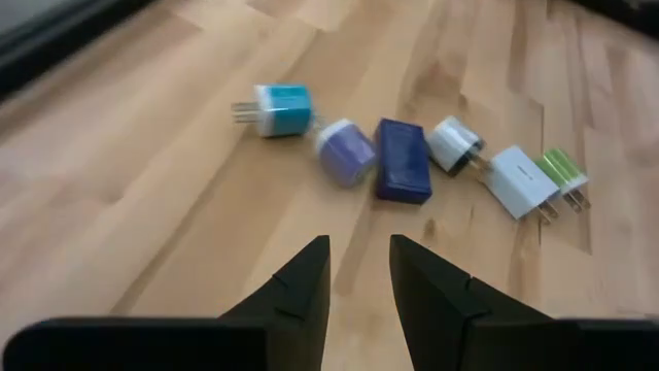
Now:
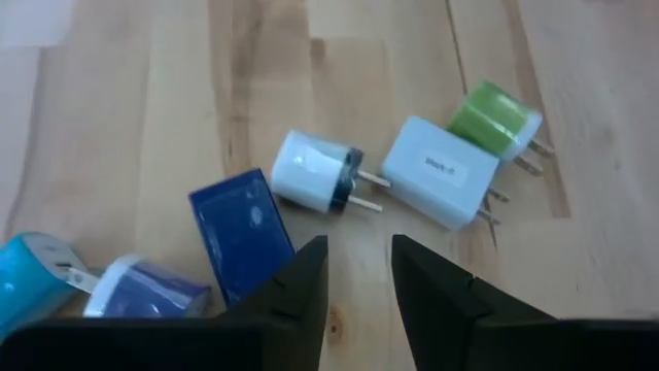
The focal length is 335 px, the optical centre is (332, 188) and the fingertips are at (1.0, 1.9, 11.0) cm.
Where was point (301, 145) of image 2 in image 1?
[452, 125]
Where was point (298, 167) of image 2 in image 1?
[447, 134]
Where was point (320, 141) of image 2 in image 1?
[464, 128]
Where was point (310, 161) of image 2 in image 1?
[452, 136]
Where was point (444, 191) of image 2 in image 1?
[524, 184]
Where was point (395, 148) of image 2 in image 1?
[502, 154]
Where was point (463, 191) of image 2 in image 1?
[534, 189]
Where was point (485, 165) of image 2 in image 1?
[550, 185]
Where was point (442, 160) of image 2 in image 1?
[526, 170]
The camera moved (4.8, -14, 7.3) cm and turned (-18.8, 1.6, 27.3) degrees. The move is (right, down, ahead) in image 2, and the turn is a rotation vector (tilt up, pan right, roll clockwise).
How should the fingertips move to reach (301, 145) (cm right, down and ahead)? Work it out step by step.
In image 1: (452, 125)
Lens distortion: small
Without the rotation = (452, 125) rotated by (18.8, -1.6, -27.3) degrees = (383, -52)
Disparity in y = -52 - 145 = -197 px
Pixels from centre = -52 - 188 = -240 px
Depth = (focal length · move down - pixels from centre · move ahead) / disparity = (335 · (-14) - (-240) · 7.3) / (-197) = (-4690 - (-1752)) / (-197) = -2938 / (-197) = 14.9 cm
Right of the camera = (x - centre x) · depth / focal length = (301 - 332) · 14.9 / 335 = -1.4 cm
Down from the camera = (y - centre y) · depth / focal length = (145 - 188) · 14.9 / 335 = -1.9 cm
From the fingertips = (right, down, depth) - fingertips = (-1.4, -1.9, 14.9) - (1.0, 1.9, 11.0) = (-2.4, -3.8, 3.9) cm
If I closed now, would that point be between the fingertips? no
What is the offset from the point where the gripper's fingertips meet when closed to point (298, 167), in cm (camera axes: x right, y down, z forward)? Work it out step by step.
In image 1: (447, 134)
Lens distortion: small
Without the rotation = (447, 134) rotated by (18.8, -1.6, -27.3) degrees = (382, -39)
Disparity in y = -39 - 167 = -206 px
Pixels from centre = -39 - 188 = -227 px
Depth = (focal length · move down - pixels from centre · move ahead) / disparity = (335 · (-14) - (-227) · 7.3) / (-206) = (-4690 - (-1657.1)) / (-206) = -3032.9 / (-206) = 14.7 cm
Right of the camera = (x - centre x) · depth / focal length = (298 - 332) · 14.7 / 335 = -1.5 cm
Down from the camera = (y - centre y) · depth / focal length = (167 - 188) · 14.7 / 335 = -0.9 cm
From the fingertips = (right, down, depth) - fingertips = (-1.5, -0.9, 14.7) - (1.0, 1.9, 11.0) = (-2.5, -2.8, 3.7) cm
If I closed now, would that point be between the fingertips? no
